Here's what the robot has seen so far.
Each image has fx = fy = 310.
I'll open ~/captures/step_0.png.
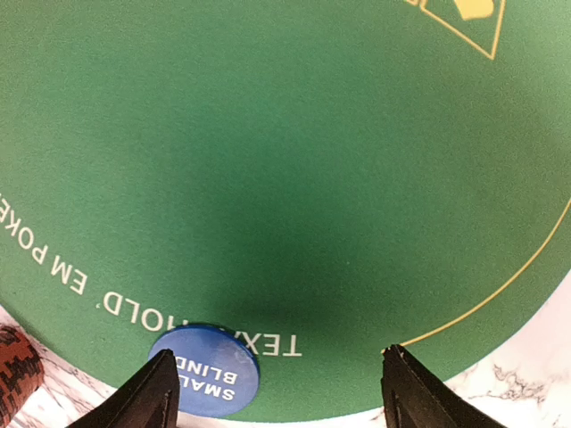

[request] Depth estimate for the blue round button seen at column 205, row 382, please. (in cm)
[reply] 11.5
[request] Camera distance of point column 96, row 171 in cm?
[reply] 10.6
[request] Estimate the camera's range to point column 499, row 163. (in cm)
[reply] 11.4
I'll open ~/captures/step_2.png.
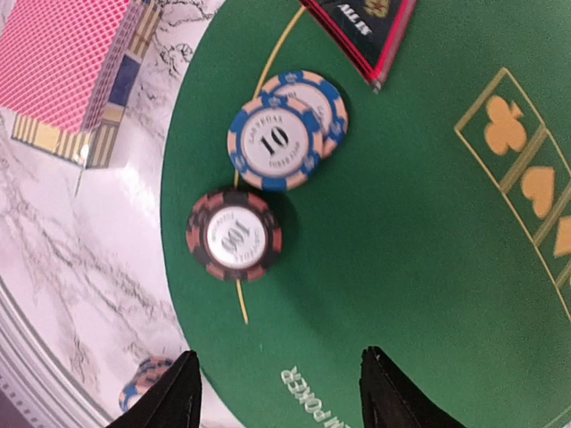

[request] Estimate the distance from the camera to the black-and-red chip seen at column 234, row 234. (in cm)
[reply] 13.1
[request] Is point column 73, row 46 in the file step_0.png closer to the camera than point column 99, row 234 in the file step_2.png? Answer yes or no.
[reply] yes
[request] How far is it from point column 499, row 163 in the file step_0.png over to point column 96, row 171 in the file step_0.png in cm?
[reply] 17.2
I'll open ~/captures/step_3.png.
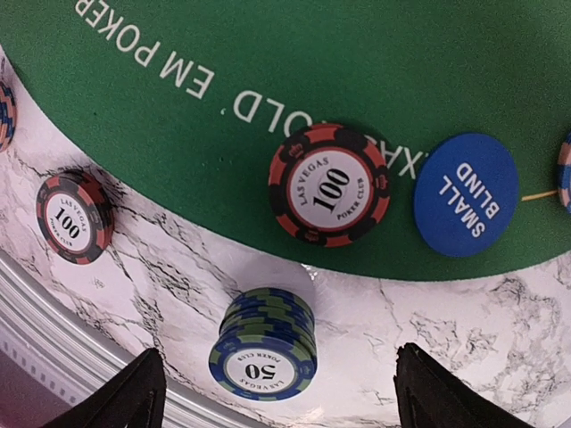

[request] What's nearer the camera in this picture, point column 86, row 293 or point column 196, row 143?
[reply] point column 196, row 143
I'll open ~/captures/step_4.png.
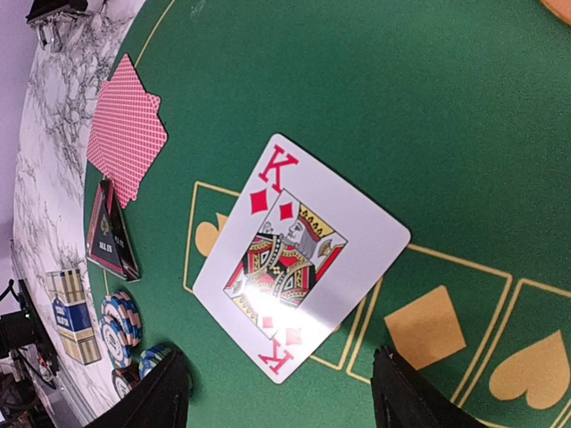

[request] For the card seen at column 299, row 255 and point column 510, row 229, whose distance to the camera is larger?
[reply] card seen at column 299, row 255
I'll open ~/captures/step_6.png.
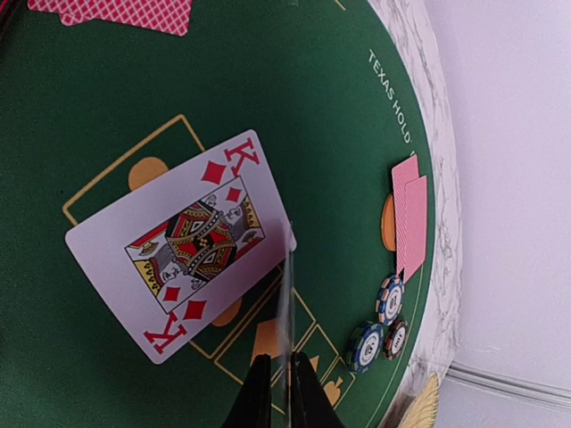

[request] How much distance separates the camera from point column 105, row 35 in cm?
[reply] 8.3
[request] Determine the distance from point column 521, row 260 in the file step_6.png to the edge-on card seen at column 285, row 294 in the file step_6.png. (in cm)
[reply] 44.8
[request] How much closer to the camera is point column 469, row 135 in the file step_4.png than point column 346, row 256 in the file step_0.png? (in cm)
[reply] 3.6
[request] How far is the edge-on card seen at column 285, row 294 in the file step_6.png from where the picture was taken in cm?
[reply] 14.8
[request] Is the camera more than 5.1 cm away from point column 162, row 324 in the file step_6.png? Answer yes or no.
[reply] yes
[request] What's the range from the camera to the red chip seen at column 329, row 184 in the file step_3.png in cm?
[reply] 9.6
